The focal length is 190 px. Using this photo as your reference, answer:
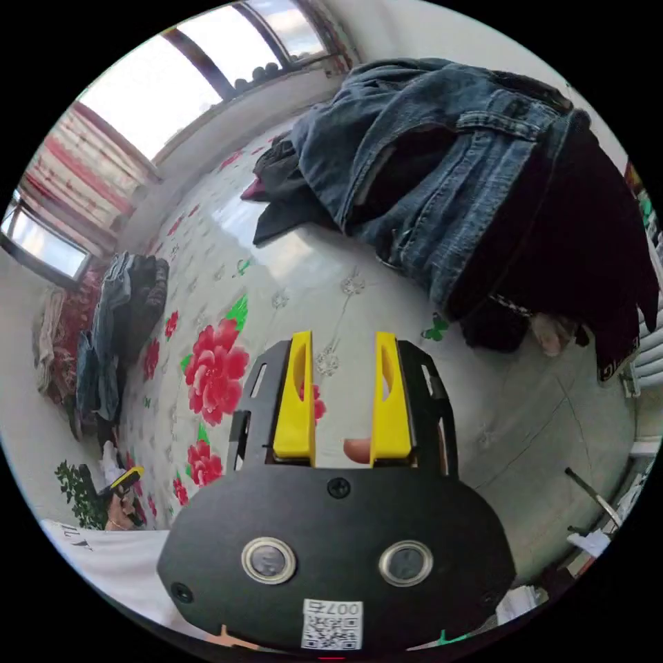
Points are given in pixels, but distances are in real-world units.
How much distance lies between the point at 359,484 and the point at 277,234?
29.5 centimetres

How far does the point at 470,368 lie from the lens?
0.442 feet

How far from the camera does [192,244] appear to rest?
0.35 m

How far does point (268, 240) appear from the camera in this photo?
0.26 m

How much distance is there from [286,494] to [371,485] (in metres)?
0.02

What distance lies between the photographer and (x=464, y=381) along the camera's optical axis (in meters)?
0.14

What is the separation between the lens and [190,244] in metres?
0.36

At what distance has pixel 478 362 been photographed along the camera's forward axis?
13.3 centimetres

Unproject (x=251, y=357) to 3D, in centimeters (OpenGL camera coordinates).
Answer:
(-9.3, -2.3, -21.8)

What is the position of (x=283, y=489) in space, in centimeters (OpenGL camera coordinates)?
(-1.3, -4.2, -4.4)

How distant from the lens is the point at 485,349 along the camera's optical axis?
13.3 cm

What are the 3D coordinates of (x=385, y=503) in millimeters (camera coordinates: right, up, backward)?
(15, -44, -40)

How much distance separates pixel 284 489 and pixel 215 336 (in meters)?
0.25

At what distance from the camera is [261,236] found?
0.856ft

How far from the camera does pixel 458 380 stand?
13.6 centimetres
